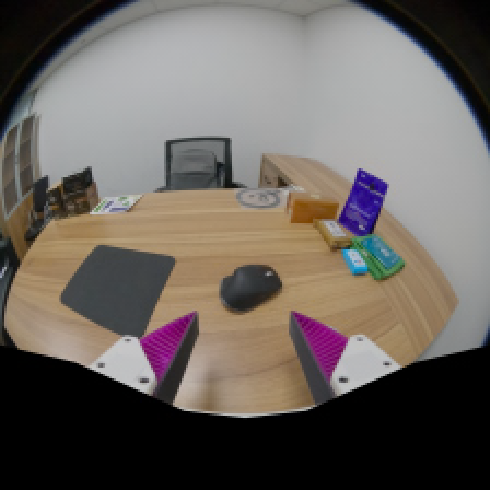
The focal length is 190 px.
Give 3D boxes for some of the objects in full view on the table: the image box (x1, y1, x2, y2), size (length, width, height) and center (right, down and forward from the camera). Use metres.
black computer mouse: [221, 265, 282, 313]; [0.108, 0.062, 0.048]; [0.010, 0.075, 0.327] m

